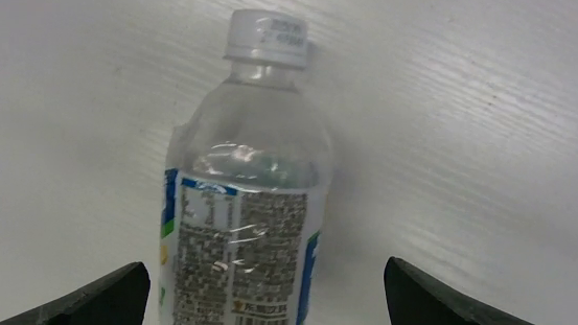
The hand is nearer to either the white-green bottle or the white cap, and that one is the white-green bottle.
